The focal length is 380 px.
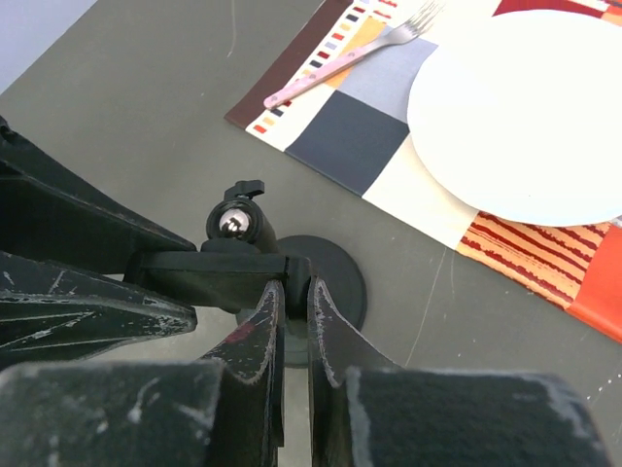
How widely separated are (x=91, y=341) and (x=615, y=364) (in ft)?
1.106

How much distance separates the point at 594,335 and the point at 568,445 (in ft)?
1.058

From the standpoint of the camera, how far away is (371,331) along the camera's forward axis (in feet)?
1.022

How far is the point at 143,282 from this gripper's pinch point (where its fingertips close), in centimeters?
6.2

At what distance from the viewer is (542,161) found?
0.314 m

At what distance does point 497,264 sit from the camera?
11.87 inches

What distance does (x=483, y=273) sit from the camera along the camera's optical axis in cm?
31.1

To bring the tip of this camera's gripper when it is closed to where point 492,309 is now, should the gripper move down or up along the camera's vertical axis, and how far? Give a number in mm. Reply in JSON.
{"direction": "down", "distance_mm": 38}

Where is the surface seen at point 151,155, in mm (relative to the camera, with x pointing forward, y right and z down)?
(408, -172, -88)

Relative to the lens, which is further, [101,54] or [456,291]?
[101,54]

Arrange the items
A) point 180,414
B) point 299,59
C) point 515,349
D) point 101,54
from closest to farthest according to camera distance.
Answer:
point 180,414
point 515,349
point 299,59
point 101,54

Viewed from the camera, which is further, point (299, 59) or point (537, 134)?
point (299, 59)

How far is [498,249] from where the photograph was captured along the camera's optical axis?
305mm

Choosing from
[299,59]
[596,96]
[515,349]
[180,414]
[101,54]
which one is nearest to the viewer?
[180,414]

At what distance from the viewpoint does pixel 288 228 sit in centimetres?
35.3

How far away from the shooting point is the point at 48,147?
438mm

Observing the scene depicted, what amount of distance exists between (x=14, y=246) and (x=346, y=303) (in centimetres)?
22.8

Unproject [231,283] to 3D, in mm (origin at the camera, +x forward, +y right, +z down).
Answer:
(149, -31, 18)

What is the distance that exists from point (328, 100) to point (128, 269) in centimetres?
29.7

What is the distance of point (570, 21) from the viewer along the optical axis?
1.077ft

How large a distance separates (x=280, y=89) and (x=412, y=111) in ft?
0.499

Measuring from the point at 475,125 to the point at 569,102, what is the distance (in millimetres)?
81

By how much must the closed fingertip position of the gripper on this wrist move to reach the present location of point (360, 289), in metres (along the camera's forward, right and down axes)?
(0.167, 0.044, 0.023)

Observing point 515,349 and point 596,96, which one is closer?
point 515,349

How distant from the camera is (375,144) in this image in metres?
0.365

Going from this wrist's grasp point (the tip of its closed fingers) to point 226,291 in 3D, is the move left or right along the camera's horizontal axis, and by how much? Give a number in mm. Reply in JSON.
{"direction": "left", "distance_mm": 30}

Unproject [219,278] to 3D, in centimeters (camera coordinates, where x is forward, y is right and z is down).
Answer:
(14.7, -3.5, 1.6)
